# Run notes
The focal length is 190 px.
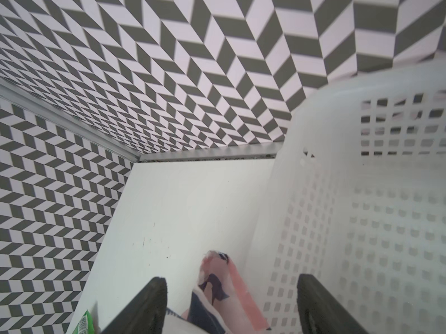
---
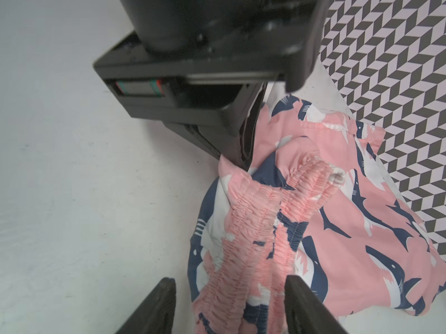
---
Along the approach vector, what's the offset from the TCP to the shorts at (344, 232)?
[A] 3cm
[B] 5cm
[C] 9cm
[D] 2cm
[C] 9cm

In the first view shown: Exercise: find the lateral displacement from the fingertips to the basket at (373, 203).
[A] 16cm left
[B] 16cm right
[B] 16cm right

